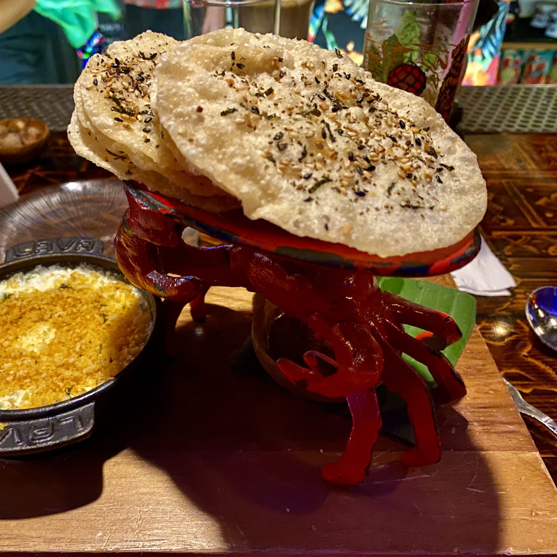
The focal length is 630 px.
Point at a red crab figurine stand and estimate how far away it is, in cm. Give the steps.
Position in the image: (320, 309)
Edges: (126, 214), (456, 398)
Apparent size = sqrt((456 - 126)^2 + (398 - 214)^2) = 378 px
Actual size: about 17.1 cm
Distance from the camera = focal length * actual size / apparent size = 630 * 17.1 / 378 = 28.5 cm
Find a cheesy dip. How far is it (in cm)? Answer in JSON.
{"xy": [40, 338], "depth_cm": 34.1}
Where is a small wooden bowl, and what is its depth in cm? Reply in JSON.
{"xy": [22, 149], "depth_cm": 54.8}
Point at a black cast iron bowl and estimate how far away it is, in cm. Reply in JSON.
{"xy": [29, 419], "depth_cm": 28.6}
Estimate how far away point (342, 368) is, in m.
0.268
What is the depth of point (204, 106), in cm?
24.3
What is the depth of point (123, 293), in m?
0.366
